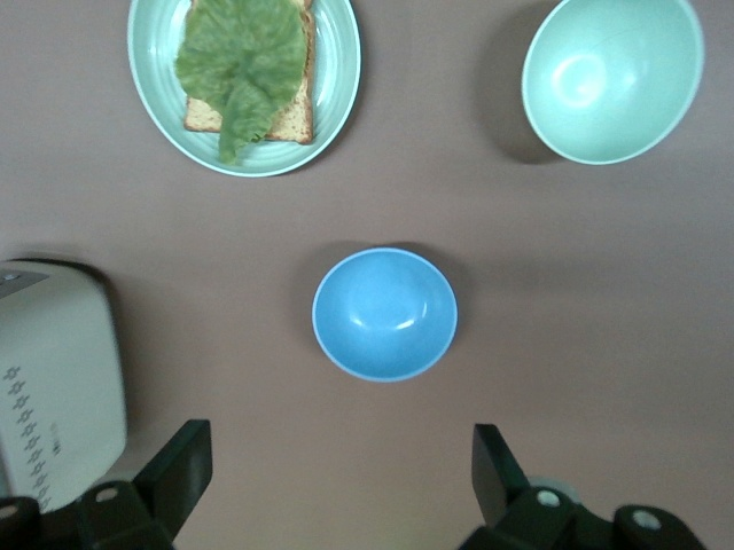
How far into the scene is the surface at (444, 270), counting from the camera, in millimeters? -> 458 mm
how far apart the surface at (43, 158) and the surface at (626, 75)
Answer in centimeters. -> 54.8 cm
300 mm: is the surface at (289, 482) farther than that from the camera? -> yep
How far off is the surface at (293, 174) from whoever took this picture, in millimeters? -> 431 mm
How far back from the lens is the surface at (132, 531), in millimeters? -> 86 mm
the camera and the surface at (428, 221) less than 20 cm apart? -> nope
